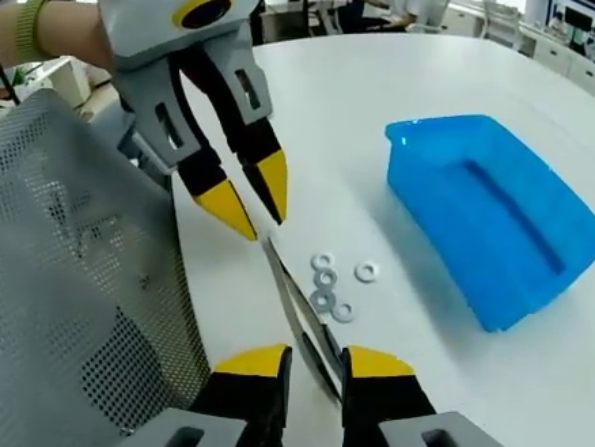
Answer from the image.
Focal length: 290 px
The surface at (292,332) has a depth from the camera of 16 cm.
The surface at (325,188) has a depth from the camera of 24 cm.
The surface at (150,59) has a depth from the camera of 11 cm.
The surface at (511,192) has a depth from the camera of 20 cm.
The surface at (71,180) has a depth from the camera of 15 cm.
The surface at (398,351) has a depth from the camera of 14 cm.
